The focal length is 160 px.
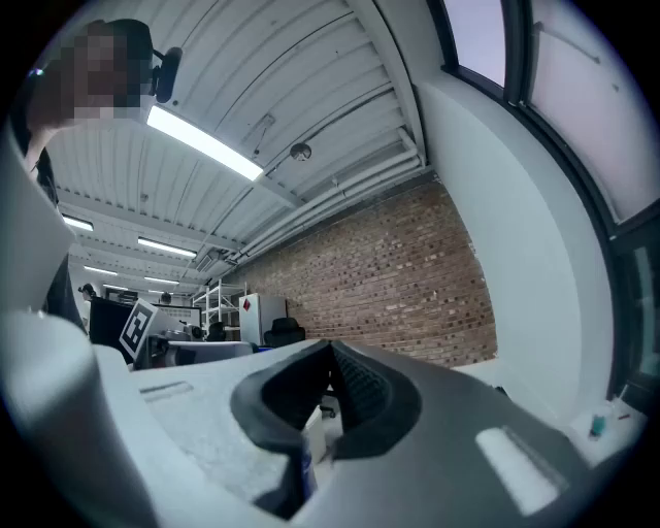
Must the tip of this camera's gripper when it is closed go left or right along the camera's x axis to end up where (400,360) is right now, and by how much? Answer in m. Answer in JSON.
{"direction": "right", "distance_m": 0.045}

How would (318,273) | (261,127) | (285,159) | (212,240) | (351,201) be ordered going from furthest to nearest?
(212,240) → (318,273) → (351,201) → (285,159) → (261,127)

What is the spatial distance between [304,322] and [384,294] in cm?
124.8

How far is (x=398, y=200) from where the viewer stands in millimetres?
1782

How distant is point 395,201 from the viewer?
1805 millimetres

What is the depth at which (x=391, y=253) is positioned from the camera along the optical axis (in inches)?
68.15

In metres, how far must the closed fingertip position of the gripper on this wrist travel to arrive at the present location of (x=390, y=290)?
1.710

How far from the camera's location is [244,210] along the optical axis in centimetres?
236.3

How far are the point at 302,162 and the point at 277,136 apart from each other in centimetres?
45.4

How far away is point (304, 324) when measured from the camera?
7.297ft

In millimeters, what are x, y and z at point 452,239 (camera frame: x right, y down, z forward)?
(1269, -251, 1381)

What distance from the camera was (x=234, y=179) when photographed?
5.750 feet

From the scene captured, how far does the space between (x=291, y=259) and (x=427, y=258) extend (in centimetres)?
204.1

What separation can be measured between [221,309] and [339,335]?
245.7 cm

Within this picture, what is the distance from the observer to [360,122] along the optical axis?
52.18 inches

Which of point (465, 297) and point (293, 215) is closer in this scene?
point (465, 297)

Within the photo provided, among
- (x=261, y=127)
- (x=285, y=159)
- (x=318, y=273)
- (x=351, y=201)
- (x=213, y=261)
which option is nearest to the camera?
(x=261, y=127)

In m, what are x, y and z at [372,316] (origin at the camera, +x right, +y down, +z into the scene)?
(0.482, 0.604, 1.711)

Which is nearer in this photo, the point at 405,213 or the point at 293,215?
the point at 405,213

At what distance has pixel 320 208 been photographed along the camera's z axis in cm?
208.5

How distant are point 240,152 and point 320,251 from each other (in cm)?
159.4

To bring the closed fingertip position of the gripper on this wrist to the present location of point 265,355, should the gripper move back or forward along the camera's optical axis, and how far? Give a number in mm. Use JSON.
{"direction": "back", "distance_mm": 30}

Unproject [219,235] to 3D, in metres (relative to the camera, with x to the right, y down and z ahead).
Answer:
(-2.351, -0.591, 2.842)

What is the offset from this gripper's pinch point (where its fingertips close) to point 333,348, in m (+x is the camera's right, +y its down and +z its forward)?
(0.009, 0.005, -0.008)

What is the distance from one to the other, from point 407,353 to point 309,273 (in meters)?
1.664

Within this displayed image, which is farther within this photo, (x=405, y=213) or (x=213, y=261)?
(x=213, y=261)

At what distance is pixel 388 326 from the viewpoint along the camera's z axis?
1.592 meters
